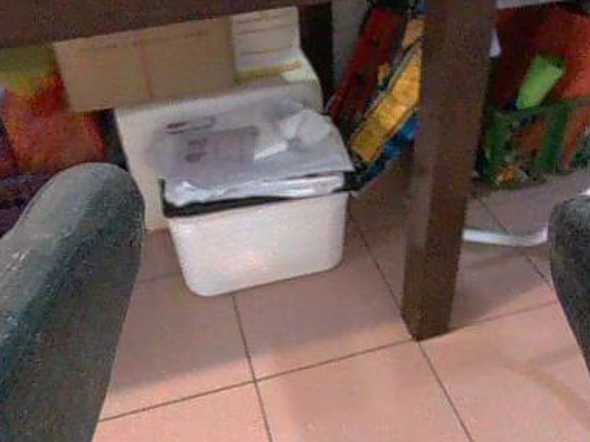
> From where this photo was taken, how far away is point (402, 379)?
About 40.0 inches.
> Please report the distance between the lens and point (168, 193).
About 39.2 inches.
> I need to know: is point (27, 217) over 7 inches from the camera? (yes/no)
No.
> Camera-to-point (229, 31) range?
About 42.7 inches.
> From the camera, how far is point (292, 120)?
About 42.2 inches.
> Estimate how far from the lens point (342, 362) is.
About 41.2 inches.
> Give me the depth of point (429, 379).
About 39.9 inches.
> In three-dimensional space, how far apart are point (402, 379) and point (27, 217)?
About 38.9 inches.
